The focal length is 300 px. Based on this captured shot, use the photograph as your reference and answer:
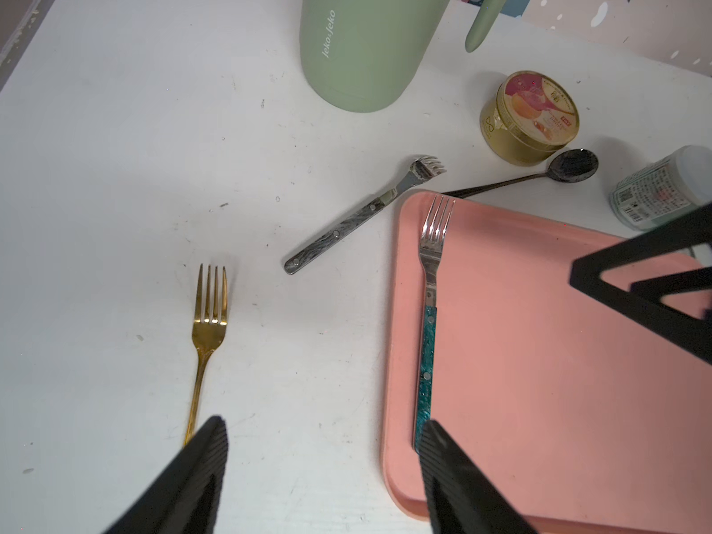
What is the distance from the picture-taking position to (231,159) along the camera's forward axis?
28.7cm

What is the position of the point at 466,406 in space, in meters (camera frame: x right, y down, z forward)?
(0.095, 0.115, 0.278)

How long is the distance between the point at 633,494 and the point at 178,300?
1.414 feet

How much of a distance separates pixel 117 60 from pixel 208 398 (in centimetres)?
33.3

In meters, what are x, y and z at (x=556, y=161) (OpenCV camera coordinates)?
(0.236, -0.118, 0.381)

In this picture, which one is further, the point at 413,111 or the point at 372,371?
the point at 413,111

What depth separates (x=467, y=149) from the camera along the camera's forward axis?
36.8 cm

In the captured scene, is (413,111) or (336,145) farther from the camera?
(413,111)

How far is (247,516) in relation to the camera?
0.214 m

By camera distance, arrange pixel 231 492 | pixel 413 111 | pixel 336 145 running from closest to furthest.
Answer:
pixel 231 492, pixel 336 145, pixel 413 111

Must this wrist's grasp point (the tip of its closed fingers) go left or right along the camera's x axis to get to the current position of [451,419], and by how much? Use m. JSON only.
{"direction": "right", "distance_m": 0.090}

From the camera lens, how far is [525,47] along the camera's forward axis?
45.1 centimetres

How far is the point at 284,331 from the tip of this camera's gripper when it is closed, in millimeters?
169

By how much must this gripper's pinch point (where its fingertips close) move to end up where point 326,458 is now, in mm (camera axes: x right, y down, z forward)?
(-14, 93, 143)

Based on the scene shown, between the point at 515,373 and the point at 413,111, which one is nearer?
the point at 515,373

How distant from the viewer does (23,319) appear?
0.207m

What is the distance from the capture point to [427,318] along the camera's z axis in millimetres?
282

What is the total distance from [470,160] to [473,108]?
7.6 cm

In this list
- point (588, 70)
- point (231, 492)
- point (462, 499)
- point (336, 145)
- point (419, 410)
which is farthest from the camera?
point (588, 70)

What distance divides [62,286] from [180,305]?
0.307 ft

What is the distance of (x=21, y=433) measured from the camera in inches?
7.47

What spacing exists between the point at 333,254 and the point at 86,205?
0.731 ft

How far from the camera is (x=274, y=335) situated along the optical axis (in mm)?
253

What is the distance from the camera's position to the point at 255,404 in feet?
0.772

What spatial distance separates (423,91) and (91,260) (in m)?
0.391

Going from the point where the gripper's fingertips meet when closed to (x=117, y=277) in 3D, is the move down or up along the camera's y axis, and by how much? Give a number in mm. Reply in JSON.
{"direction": "up", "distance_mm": 40}

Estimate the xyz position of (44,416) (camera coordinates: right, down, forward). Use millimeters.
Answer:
(-225, 101, 196)
